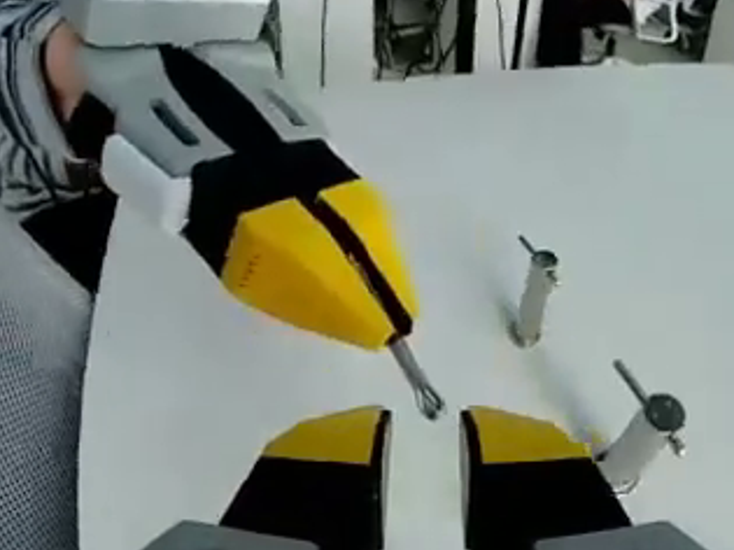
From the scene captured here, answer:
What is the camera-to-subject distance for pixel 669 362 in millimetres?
255

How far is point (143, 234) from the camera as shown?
1.167ft

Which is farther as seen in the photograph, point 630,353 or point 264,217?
point 630,353

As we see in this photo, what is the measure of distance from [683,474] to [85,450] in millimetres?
313

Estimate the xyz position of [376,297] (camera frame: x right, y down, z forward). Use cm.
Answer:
(0.3, 0.6, 13.6)

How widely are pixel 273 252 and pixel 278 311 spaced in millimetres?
17

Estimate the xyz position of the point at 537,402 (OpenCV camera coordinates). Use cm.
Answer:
(8.9, 7.0, 24.8)

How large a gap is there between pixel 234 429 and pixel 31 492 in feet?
0.43

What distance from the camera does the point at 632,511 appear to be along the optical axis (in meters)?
0.20

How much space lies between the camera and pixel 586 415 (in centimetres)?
23.8

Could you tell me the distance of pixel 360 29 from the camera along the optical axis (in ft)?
5.94

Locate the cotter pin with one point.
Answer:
[418,378]

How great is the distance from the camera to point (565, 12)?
1.93 metres

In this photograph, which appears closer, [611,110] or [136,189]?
[136,189]

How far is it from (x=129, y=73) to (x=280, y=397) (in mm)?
179

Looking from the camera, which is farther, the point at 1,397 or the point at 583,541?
the point at 1,397

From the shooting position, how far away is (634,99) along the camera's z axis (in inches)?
20.47

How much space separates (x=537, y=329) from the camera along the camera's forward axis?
264 millimetres
